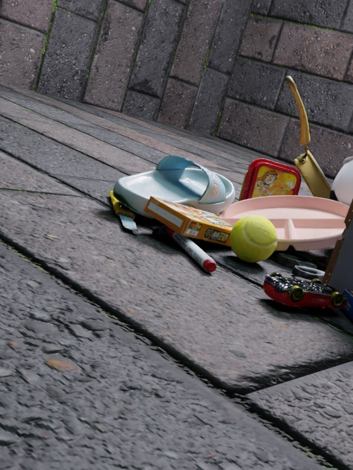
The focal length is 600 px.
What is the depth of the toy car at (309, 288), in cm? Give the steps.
Edges: (262, 286), (346, 300)
Actual size across the view ≈ 9.7 cm
Size in the image = √((346 − 262)² + (300 − 286)²) = 85 px
Depth = focal length × actual size ÷ size in the image = 600 × 9.7 ÷ 85 = 68.5 cm
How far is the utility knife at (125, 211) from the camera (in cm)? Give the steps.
Edges: (111, 190), (135, 232)
Actual size across the view ≈ 7.0 cm
Size in the image = √((135 − 111)² + (232 − 190)²) = 48 px
Depth = focal length × actual size ÷ size in the image = 600 × 7.0 ÷ 48 = 87.5 cm
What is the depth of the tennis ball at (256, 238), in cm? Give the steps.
Edges: (229, 238), (278, 238)
Actual size across the view ≈ 6.6 cm
Size in the image = 278 − 229 = 49 px
Depth = focal length × actual size ÷ size in the image = 600 × 6.6 ÷ 49 = 80.8 cm
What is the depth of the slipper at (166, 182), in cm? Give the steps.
Edges: (112, 190), (233, 186)
Actual size across the view ≈ 18.6 cm
Size in the image = √((233 − 112)² + (190 − 186)²) = 121 px
Depth = focal length × actual size ÷ size in the image = 600 × 18.6 ÷ 121 = 92.2 cm
